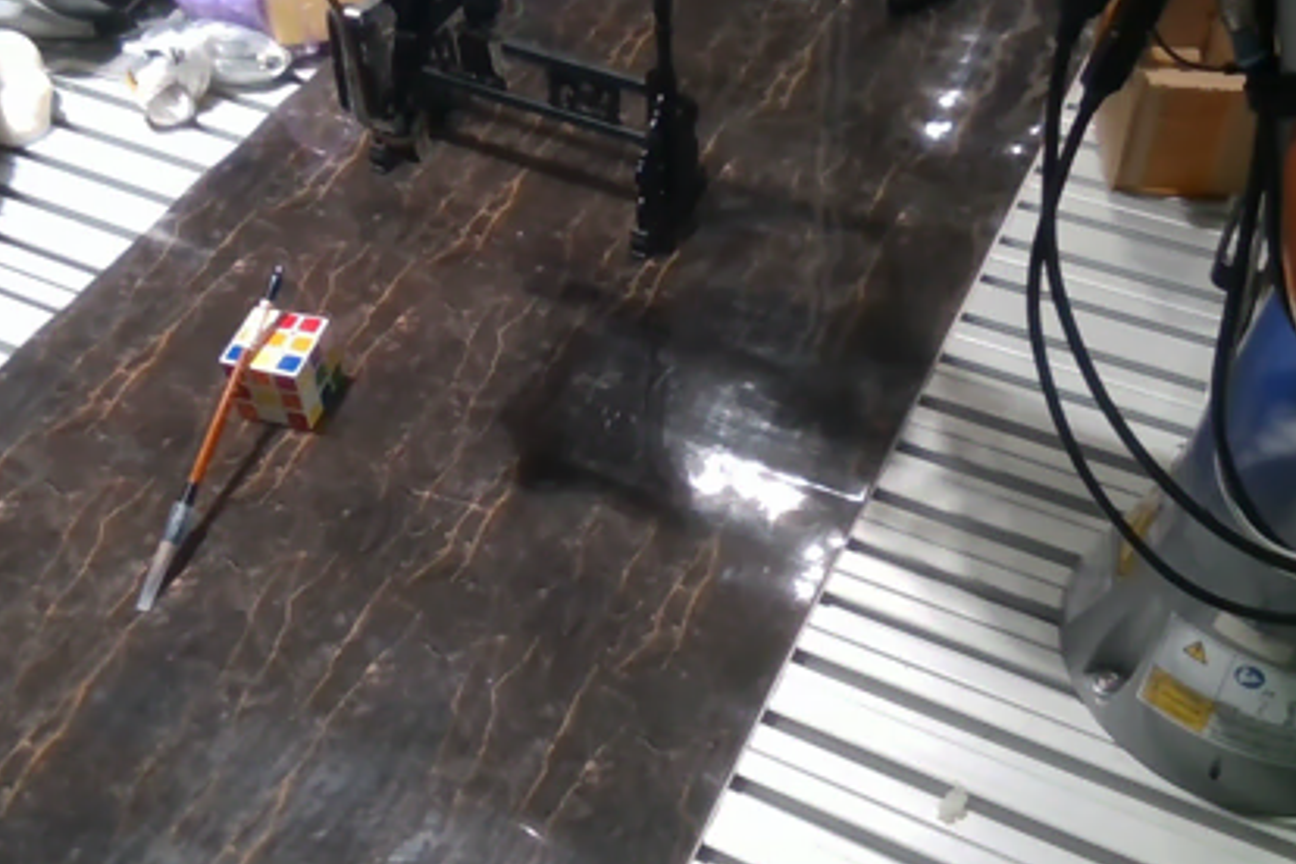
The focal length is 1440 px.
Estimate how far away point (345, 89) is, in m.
0.752
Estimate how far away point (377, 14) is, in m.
0.735
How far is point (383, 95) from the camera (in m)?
0.749
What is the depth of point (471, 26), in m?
0.837
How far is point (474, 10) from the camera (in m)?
0.829
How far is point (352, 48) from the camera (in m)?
0.729
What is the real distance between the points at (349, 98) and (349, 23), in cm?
4.7
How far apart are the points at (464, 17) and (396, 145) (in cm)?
10.1
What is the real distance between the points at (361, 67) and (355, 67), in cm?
0.4
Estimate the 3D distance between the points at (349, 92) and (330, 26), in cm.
4.0
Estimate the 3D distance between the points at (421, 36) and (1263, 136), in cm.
42.5
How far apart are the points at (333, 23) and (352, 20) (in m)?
0.012
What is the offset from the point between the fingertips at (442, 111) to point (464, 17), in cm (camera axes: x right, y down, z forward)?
1.3, -5.5, 0.1
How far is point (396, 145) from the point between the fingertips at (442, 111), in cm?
5.8
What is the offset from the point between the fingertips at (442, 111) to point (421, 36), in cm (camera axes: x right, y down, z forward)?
-0.1, -2.3, -7.8
